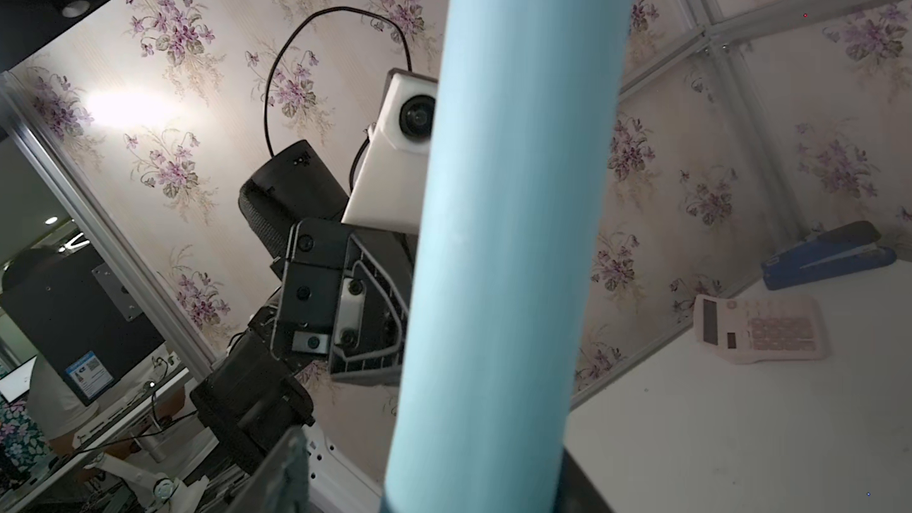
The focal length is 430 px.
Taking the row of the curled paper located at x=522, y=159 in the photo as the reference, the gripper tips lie below it.
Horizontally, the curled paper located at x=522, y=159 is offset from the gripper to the right.
